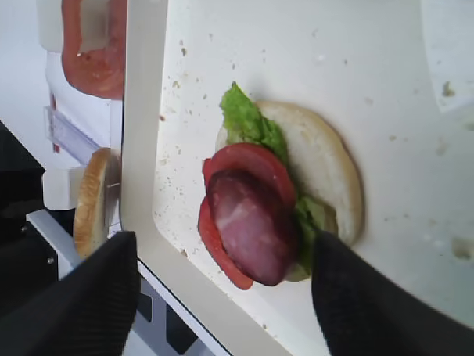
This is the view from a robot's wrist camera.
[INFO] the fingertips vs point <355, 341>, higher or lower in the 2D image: higher
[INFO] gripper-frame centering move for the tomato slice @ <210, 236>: left 0.8 cm and down 4.9 cm
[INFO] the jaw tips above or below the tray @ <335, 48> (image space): below
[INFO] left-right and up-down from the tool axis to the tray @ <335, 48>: right 4.9 cm and up 5.6 cm
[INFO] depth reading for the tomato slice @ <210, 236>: 22.0 cm
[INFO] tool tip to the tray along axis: 7.4 cm
